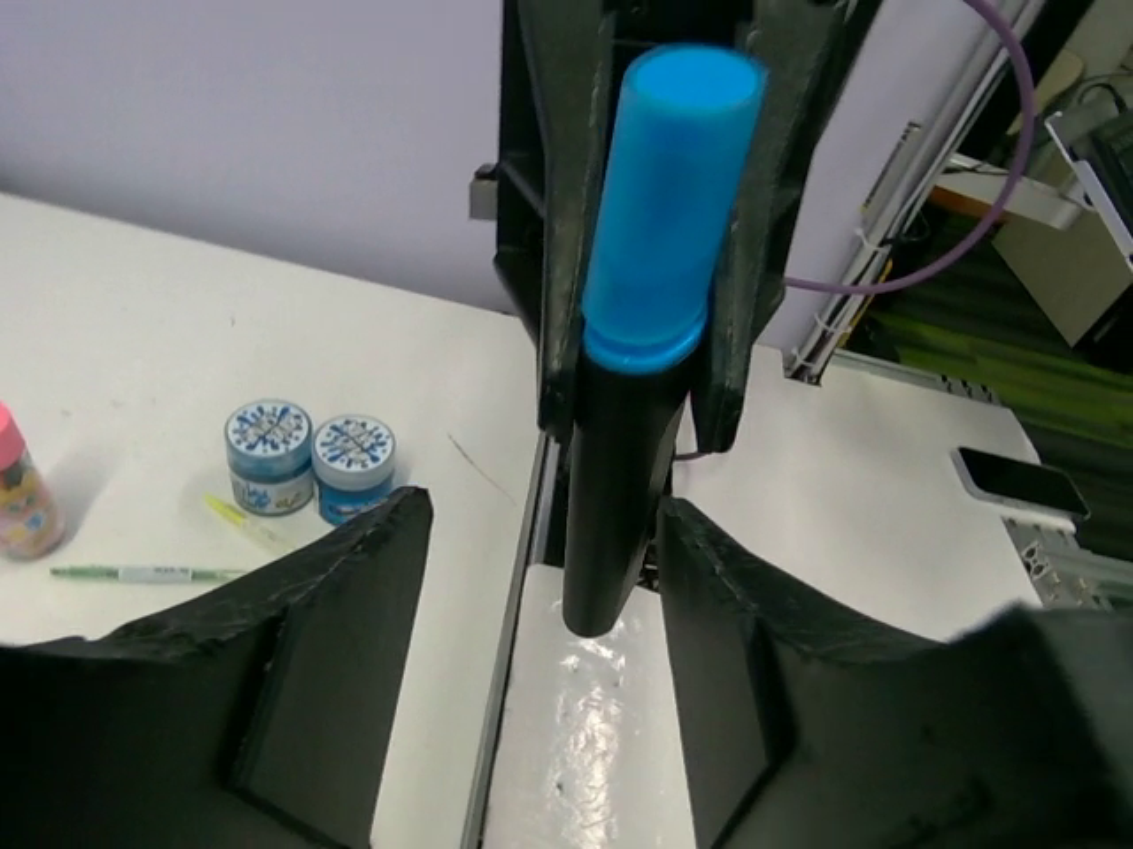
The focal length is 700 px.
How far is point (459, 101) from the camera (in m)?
0.699
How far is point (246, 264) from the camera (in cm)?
77.8
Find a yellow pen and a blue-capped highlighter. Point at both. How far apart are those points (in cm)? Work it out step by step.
Yellow pen: at (254, 529), depth: about 54.1 cm
Blue-capped highlighter: at (691, 101), depth: about 7.3 cm
Gap in the image plane: about 28.1 cm
Depth gap = 54.1 - 7.3 = 46.8 cm
Total distance = sqrt(gap in the image plane^2 + depth gap^2) = sqrt(28.1^2 + 46.8^2) = 54.6 cm
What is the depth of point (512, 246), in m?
0.166
